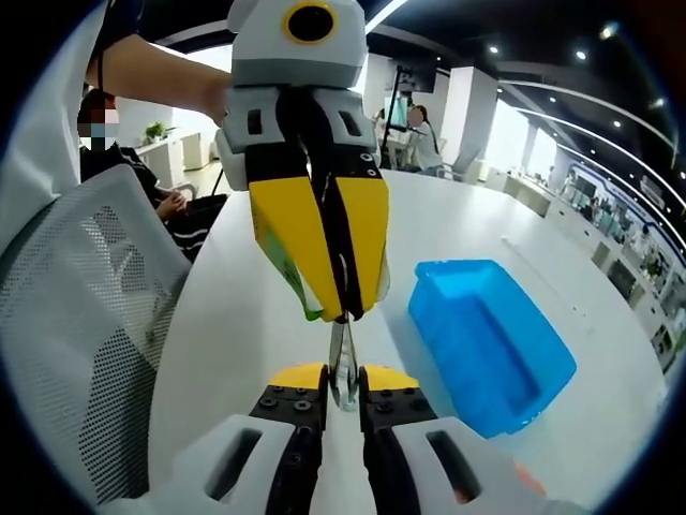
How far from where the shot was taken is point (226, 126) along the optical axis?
2.97 inches

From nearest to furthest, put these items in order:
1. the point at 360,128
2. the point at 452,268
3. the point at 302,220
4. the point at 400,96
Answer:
the point at 302,220 → the point at 360,128 → the point at 452,268 → the point at 400,96

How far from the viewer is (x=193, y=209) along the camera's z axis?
2.379ft

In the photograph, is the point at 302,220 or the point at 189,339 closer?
the point at 302,220

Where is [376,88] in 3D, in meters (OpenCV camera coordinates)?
(0.559, -3.085, 3.125)

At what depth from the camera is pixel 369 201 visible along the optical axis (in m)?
0.078

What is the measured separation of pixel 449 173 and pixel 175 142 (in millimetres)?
3425

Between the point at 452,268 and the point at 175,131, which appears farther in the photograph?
the point at 175,131

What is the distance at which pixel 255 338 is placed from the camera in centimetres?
17.5

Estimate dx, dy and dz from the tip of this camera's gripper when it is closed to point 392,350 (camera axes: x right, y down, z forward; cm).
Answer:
(3.7, 1.4, 5.8)

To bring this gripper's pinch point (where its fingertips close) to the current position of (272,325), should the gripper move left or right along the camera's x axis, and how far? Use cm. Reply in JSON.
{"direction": "left", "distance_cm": 6.8}

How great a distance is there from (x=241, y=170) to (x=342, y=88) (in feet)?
0.283

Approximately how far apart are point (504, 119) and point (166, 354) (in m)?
5.372

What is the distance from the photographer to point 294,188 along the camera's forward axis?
0.070 metres

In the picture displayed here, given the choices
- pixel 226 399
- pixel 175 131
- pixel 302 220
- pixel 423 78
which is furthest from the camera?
pixel 175 131

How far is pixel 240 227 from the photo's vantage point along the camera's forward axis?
31.6 cm

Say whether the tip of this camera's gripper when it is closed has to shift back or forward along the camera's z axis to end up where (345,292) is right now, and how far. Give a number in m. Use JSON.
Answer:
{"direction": "back", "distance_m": 0.053}

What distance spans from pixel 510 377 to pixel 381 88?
4.380 m

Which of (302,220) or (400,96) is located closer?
(302,220)

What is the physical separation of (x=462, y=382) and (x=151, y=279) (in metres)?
0.315

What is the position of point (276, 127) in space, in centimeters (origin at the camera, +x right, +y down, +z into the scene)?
(-2.9, -5.8, 8.1)

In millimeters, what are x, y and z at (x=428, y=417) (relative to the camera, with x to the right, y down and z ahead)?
(29, 54, 62)

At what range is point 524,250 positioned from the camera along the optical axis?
0.393 m

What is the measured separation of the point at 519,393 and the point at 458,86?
4612 millimetres

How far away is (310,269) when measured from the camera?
0.215 ft

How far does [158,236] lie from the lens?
0.190 metres

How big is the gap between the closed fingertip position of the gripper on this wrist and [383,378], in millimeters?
39
